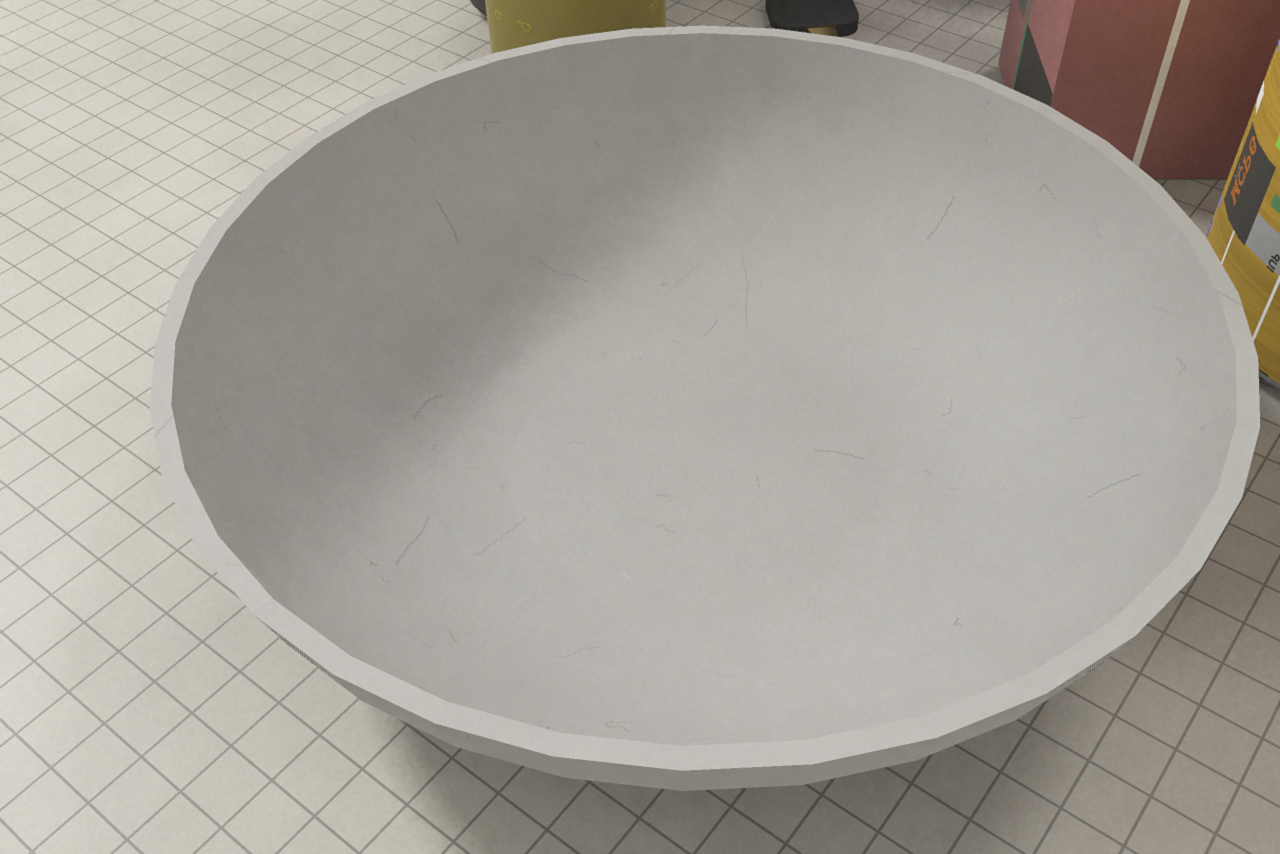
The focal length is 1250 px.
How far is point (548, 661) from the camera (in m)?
0.190
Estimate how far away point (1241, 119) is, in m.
0.272
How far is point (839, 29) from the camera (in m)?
0.331
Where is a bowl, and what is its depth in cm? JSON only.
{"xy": [705, 404], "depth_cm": 23.2}
